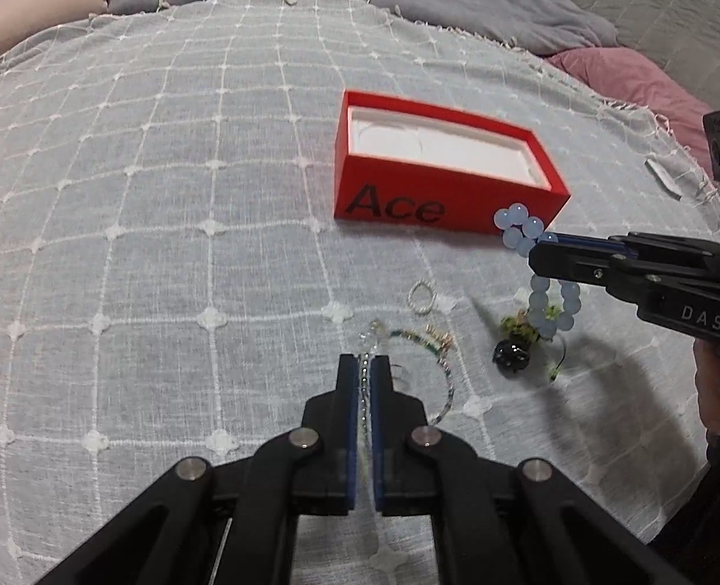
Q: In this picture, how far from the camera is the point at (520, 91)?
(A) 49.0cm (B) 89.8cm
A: A
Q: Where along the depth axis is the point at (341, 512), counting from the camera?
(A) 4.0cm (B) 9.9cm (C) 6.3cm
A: C
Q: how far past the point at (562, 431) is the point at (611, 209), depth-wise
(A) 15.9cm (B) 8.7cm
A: A
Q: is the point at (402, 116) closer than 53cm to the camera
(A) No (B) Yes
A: B
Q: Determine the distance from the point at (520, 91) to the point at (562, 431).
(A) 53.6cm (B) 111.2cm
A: A
